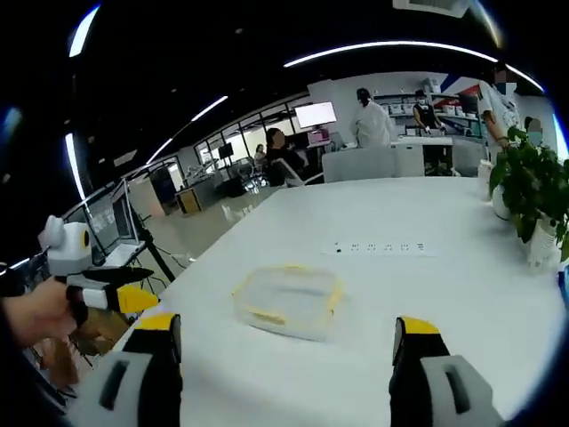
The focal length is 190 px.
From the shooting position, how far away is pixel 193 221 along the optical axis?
3.950 meters

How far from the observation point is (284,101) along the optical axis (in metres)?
4.521

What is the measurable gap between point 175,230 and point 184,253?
5.040 ft

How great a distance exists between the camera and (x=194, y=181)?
492.0 cm

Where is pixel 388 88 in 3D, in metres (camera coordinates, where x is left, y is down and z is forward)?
(-2.402, -3.254, 2.987)

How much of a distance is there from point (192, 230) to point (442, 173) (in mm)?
4775

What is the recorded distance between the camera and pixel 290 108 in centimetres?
456.7

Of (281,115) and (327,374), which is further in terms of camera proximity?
(281,115)

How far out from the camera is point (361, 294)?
323mm

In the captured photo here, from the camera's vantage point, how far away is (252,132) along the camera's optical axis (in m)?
5.190

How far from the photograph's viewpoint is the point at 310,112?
2.445 metres

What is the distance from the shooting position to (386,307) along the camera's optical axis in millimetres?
275

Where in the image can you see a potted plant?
[533, 191]

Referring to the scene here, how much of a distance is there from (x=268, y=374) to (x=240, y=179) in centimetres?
480.5

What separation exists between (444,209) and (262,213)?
761mm

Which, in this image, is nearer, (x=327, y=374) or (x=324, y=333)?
(x=327, y=374)

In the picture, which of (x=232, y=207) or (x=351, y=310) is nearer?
(x=351, y=310)

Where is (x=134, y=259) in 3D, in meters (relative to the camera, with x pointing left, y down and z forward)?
(0.549, 0.117, 0.511)

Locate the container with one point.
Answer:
[289, 301]
